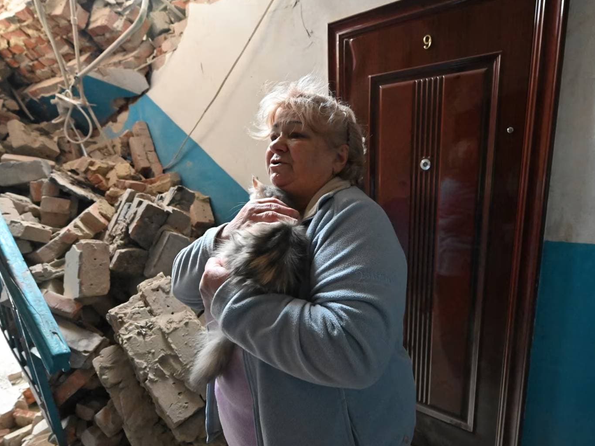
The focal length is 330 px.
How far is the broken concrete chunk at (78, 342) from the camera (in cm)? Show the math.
Opposite edges: (55, 319), (108, 341)
Physical size: about 32.2 cm
Size in the image = sqrt((108 - 55)^2 + (341 - 319)^2) = 57 px
Distance from the camera = focal length * physical size / size in the image = 330 * 32.2 / 57 = 186.4 cm
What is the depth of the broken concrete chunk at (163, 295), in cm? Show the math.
Opposite edges: (137, 287), (189, 309)
Physical size: about 31.8 cm
Size in the image = sqrt((189 - 137)^2 + (309 - 287)^2) = 56 px
Distance from the camera = focal length * physical size / size in the image = 330 * 31.8 / 56 = 187.4 cm
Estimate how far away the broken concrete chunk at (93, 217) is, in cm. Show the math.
Opposite edges: (110, 204), (85, 230)
Physical size: about 26.5 cm
Size in the image = sqrt((110 - 85)^2 + (230 - 204)^2) = 36 px
Distance from the camera = focal length * physical size / size in the image = 330 * 26.5 / 36 = 242.9 cm
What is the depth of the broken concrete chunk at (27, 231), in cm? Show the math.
Opposite edges: (8, 225), (52, 234)
Physical size: about 31.7 cm
Size in the image = sqrt((52 - 8)^2 + (234 - 225)^2) = 45 px
Distance from the camera = focal length * physical size / size in the image = 330 * 31.7 / 45 = 232.5 cm
